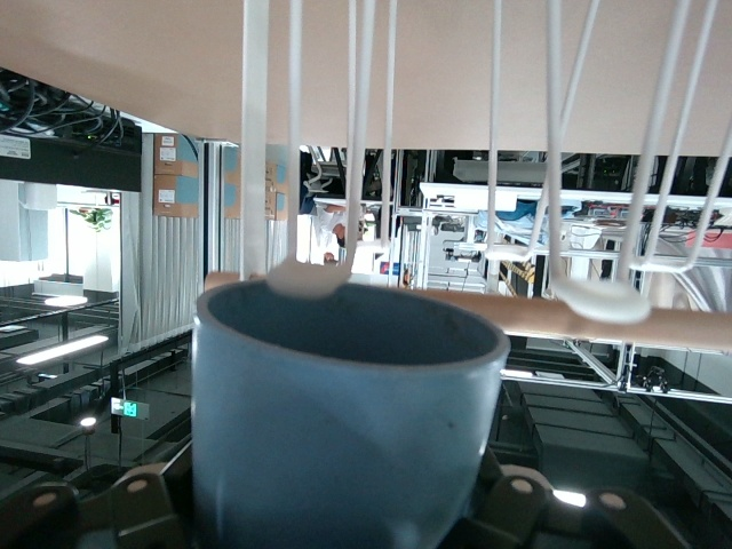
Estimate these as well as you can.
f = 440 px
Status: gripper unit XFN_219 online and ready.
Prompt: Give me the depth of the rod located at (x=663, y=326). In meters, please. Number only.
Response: 0.15

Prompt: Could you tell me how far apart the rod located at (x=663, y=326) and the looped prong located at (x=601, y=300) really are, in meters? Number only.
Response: 0.06

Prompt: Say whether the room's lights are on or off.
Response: The room's lights are on.

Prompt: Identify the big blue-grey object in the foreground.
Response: It is a cup.

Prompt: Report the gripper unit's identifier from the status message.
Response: XFN_219

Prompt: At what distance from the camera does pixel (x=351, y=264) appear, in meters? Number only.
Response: 0.13

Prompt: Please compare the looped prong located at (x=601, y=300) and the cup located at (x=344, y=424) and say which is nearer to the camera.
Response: cup

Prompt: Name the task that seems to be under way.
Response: Handling a cup at a rack

